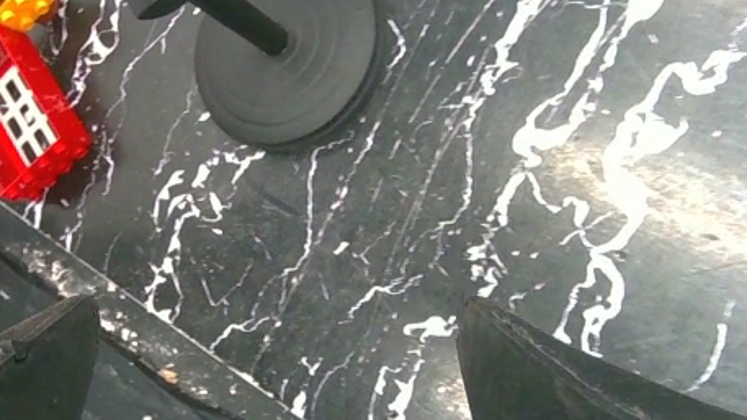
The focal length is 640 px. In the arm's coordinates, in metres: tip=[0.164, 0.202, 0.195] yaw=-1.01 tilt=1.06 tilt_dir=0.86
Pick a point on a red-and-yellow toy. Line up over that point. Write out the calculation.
Red-and-yellow toy: pixel (25, 134)
Where the gripper would land: (454, 310)
Offset right in the picture ~ -0.288 m
Offset up in the picture ~ 0.120 m
Picture right, in the arm's axes = (cos(yaw), sin(yaw)) = (cos(-1.01), sin(-1.01)) = (0.532, -0.847)
Picture up, in the arm's axes = (-sin(yaw), cos(yaw)) = (0.847, 0.532)
Move = offset right * picture right + offset up * picture up = -0.288 * (0.532, -0.847) + 0.120 * (0.847, 0.532) = (-0.052, 0.308) m
Target = tip + move = (0.164, 0.202) + (-0.052, 0.308) = (0.112, 0.510) m
Distance to move = sqrt((-0.052)**2 + 0.308**2) = 0.312 m
Lined up to begin with (within 0.02 m)? 0.312 >= 0.02, so no
